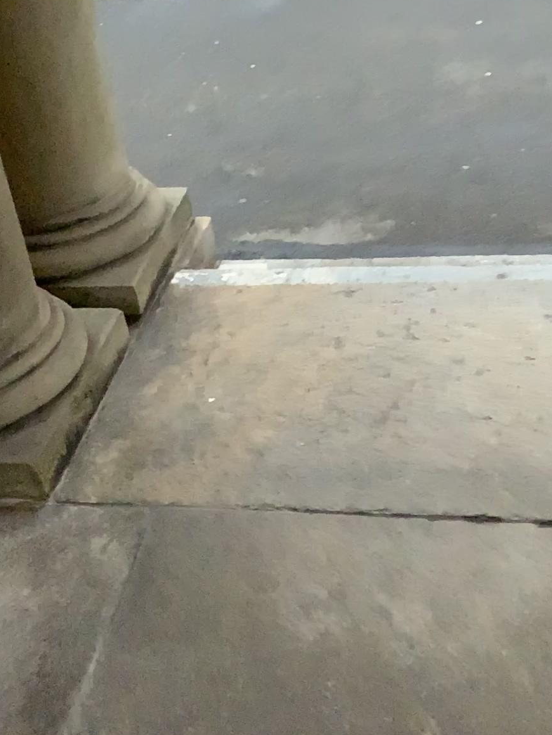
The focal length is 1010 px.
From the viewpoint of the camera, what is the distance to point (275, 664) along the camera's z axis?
1.63 metres

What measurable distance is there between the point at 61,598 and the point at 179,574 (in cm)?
21

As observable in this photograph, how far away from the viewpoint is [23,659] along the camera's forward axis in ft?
5.53

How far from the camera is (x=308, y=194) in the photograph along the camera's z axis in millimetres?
3529

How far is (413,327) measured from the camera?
7.89 feet

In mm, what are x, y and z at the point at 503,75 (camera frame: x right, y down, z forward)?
(992, -1274, 4359)

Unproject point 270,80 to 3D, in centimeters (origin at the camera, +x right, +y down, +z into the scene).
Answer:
(-2, -132, 456)

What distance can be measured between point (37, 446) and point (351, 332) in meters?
0.80

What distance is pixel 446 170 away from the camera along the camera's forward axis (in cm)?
359

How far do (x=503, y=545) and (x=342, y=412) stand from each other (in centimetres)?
50

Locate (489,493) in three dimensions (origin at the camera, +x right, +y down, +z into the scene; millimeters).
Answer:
(398, 235, 1895)

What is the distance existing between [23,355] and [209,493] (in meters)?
0.48

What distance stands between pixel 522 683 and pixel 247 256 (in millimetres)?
1889

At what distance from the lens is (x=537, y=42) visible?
469 centimetres

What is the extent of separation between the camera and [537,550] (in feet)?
5.79

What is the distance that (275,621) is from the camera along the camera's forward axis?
170 centimetres

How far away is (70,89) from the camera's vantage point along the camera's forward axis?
2369 mm

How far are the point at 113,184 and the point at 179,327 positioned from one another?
408mm
